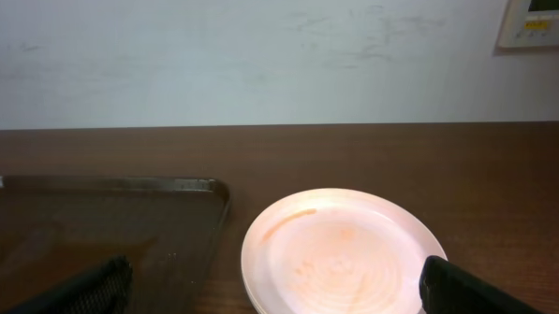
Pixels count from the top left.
Judging by eye, the point at (227, 260) is 31.7 cm from the camera.
Measured from the camera, the closer of the point at (106, 6) and the point at (310, 242) is the point at (310, 242).
The nearer to the camera, of the point at (508, 210) and the point at (470, 64), is the point at (508, 210).
The point at (333, 40) sits 54.4 cm from the camera.
From the point at (106, 6) to the point at (310, 242) it is 54.9 cm.
The photo places the point at (496, 215) at a depth of 36.1 cm.
Between the point at (508, 210) and the point at (470, 64), the distance is 30.0 cm.
